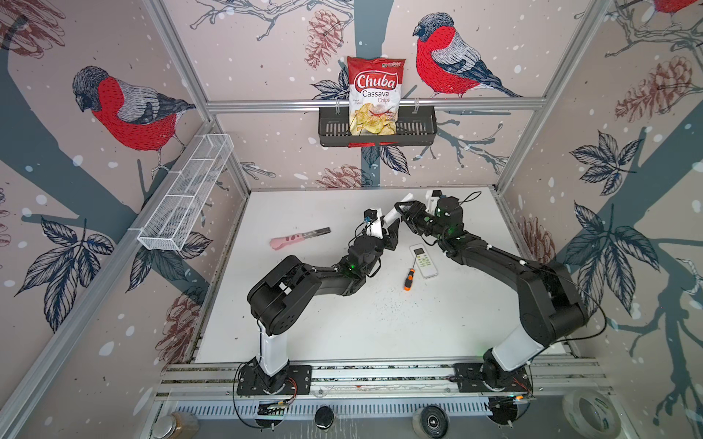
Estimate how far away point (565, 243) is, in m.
0.878
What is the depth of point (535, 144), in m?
1.033
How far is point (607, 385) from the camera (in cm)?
74.3
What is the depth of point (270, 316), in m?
0.482
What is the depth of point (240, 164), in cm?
116.7
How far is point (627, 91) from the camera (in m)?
0.660
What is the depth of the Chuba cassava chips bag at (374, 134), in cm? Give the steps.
Edges: (350, 135), (397, 134)
True span ≈ 16.4 cm
Span in pixels = √((397 - 350)² + (135 - 134)²) = 47 px
Focal length ≈ 270 px
Distance from the camera = focal length × true span / span in pixels = 270 × 16.4 / 47 = 94.2 cm
